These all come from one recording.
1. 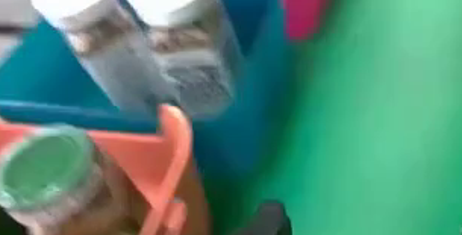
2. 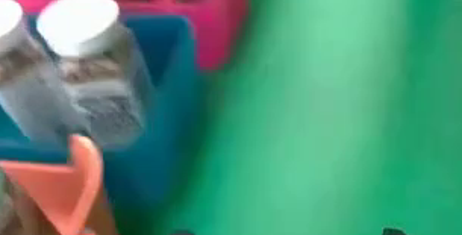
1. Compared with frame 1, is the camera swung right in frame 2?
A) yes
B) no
A)
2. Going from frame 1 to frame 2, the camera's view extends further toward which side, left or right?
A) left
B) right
B)
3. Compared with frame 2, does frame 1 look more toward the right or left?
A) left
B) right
A)
